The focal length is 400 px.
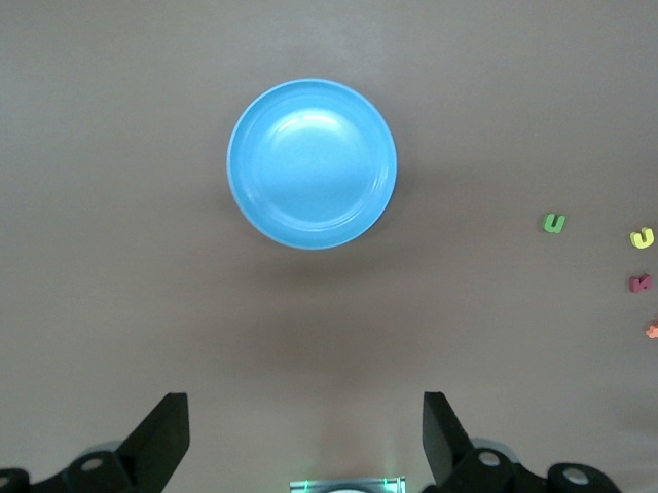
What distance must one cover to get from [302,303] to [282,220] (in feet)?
0.40

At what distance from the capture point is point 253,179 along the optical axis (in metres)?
0.48

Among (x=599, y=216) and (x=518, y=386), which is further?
(x=518, y=386)

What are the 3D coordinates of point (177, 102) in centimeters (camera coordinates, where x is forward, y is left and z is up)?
(45.9, 17.9, 17.3)

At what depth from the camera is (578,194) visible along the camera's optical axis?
0.50 meters

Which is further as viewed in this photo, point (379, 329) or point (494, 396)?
point (494, 396)

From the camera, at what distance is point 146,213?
0.50 m

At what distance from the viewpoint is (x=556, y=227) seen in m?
0.51

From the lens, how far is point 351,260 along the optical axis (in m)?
0.52

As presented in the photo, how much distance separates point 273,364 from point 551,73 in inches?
20.17

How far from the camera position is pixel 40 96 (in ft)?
1.49

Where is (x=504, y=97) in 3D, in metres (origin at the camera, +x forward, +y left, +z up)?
(0.460, -0.200, 0.179)

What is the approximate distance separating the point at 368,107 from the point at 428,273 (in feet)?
0.75

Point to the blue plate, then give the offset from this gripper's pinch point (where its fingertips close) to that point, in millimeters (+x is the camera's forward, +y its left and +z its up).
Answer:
[313, 165], offset (314, 13, 164)

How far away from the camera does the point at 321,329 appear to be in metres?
0.56

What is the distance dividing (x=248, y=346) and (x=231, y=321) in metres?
0.04

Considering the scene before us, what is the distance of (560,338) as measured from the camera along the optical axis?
0.57 meters

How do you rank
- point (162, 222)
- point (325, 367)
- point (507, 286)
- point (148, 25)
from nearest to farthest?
point (148, 25)
point (162, 222)
point (507, 286)
point (325, 367)
